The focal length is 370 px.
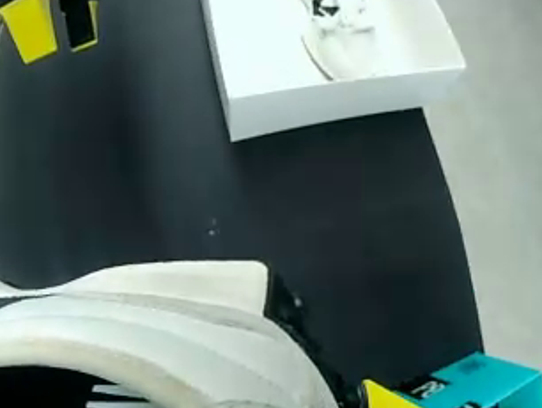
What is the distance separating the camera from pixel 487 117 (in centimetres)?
147.6

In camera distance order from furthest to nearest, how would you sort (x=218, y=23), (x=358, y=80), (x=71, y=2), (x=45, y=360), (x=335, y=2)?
(x=218, y=23), (x=335, y=2), (x=358, y=80), (x=71, y=2), (x=45, y=360)

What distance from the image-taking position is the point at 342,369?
0.478 m

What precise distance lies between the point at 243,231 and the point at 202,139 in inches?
5.57

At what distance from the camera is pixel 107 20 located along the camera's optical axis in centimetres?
54.0

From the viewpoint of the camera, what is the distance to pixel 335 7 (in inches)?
19.39

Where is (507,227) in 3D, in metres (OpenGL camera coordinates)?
(1.011, -0.081, -1.385)

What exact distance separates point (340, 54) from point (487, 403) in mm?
500

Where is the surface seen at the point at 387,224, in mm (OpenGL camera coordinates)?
(166, -28, -521)

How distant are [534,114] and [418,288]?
1.602 m

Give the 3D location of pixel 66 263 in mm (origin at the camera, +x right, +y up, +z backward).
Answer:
(-291, -72, -468)

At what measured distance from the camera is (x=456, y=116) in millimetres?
1458

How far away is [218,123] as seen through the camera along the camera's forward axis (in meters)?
0.524

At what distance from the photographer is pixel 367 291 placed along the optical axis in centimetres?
50.1

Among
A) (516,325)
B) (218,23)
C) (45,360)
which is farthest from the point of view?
(516,325)

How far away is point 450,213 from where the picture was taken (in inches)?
21.03

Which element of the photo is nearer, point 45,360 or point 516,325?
point 45,360

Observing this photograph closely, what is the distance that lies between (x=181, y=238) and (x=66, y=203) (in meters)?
0.183

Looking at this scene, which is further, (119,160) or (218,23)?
(218,23)

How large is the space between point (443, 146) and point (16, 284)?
1497 mm

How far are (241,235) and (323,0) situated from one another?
36.2 centimetres

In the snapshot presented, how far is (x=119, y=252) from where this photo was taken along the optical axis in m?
0.478

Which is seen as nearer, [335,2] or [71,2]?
[71,2]
